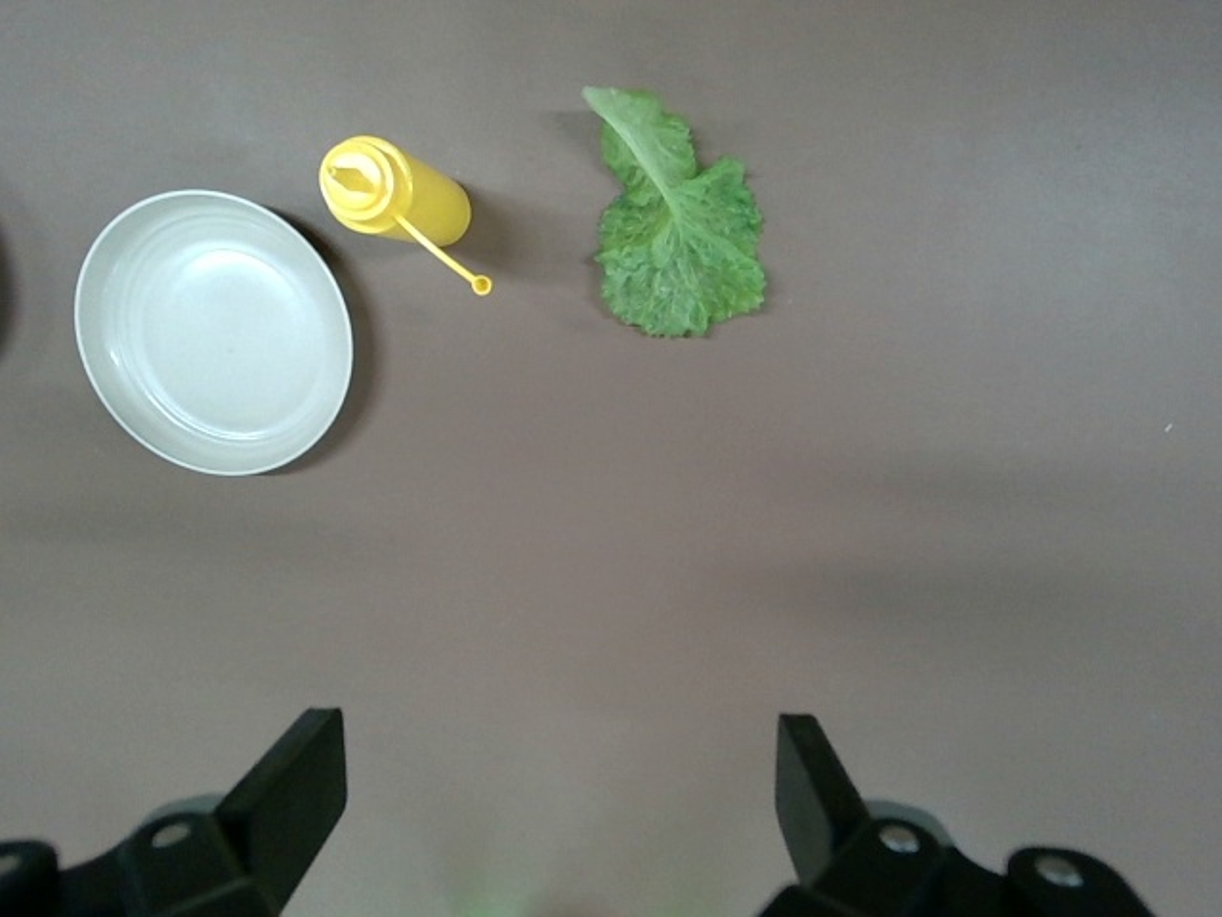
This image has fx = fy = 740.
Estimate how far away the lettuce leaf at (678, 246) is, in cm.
47.3
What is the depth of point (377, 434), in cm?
55.2
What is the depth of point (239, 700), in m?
0.614
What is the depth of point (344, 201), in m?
0.367
